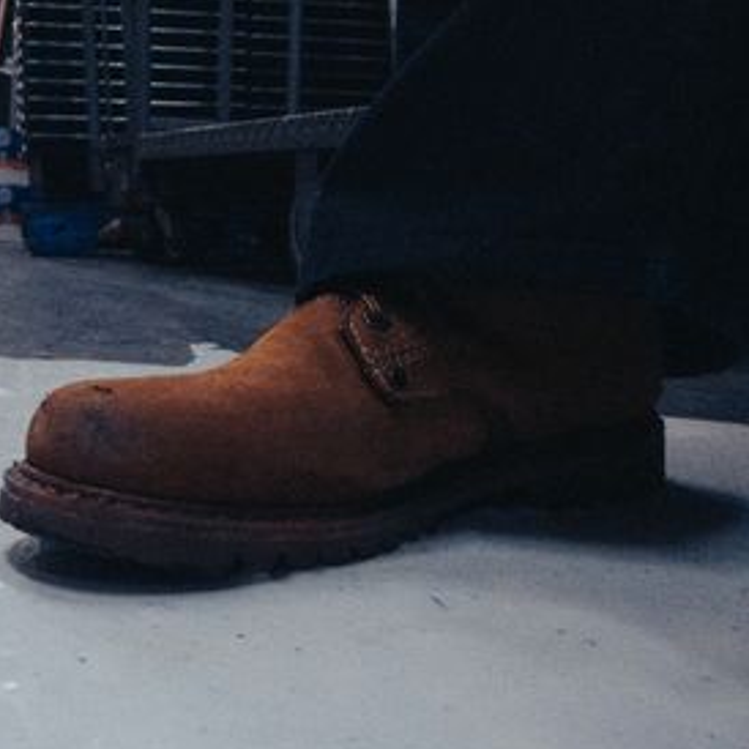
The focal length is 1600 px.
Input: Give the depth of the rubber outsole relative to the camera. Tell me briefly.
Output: Close to 0.725 m.
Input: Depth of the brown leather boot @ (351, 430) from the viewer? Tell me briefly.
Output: The brown leather boot @ (351, 430) sits about 0.730 m away.
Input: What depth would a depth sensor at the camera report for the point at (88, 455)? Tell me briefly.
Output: Somewhere near 0.685 m.
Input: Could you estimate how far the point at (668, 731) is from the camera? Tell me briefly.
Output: It's roughly 0.588 m from the lens.
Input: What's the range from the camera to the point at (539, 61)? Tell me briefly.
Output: Around 0.747 m.
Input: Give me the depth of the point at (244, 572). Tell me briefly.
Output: Maybe 0.713 m.
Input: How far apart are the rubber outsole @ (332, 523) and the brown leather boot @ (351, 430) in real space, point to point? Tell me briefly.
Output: Looks like 0.043 m.
